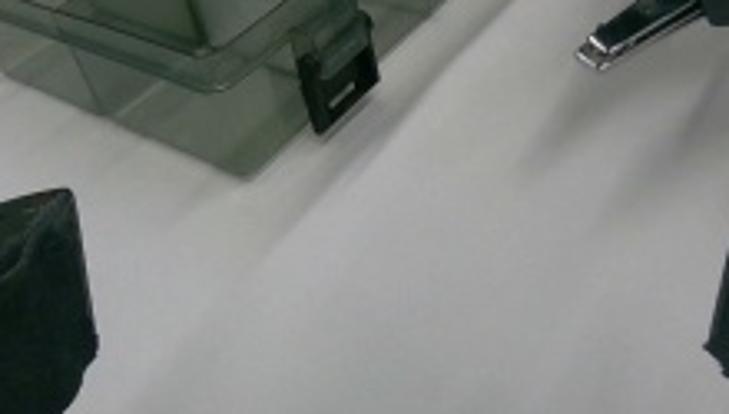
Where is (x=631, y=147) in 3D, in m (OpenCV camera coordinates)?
(0.072, -0.016, 0.196)

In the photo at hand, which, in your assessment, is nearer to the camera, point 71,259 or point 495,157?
point 71,259

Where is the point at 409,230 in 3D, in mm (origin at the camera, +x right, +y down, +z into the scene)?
(11, 6, 185)

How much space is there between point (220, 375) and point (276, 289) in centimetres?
2.6

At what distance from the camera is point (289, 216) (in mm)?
194

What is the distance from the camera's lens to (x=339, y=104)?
21.0cm

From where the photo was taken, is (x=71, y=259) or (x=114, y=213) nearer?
(x=71, y=259)

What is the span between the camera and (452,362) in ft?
0.507

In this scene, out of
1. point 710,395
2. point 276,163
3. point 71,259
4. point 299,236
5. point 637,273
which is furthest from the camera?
point 276,163

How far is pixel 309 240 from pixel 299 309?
0.075ft

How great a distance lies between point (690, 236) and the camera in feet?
0.562

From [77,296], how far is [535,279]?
111 mm

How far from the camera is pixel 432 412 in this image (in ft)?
0.480

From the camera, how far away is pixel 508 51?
9.29 inches

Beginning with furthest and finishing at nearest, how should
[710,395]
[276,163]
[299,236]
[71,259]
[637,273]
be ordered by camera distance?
[276,163], [299,236], [637,273], [710,395], [71,259]

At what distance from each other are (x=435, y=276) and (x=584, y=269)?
3.5 cm

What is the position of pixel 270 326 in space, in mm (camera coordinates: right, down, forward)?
(-22, 28, 168)

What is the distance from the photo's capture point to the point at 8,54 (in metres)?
0.249

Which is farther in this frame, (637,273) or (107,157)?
(107,157)

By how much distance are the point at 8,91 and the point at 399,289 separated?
17.4 centimetres

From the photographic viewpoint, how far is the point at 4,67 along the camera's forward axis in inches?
10.29

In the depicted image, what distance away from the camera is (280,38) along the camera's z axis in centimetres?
18.9

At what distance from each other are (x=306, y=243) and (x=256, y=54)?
50 mm
